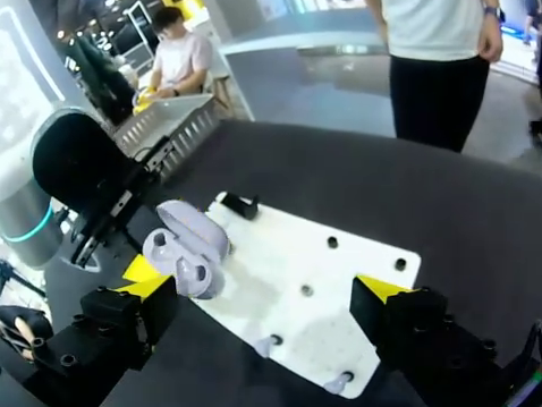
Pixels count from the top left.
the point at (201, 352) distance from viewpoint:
23.2 cm
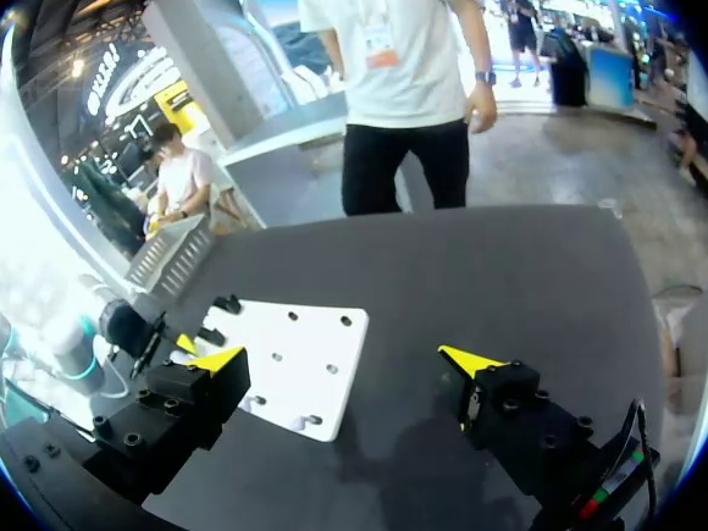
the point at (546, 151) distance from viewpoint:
151.2 cm
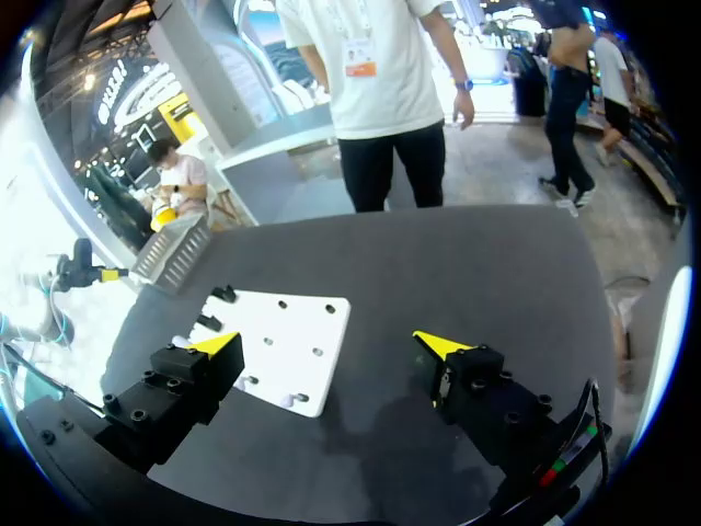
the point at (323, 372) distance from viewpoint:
24.7 cm
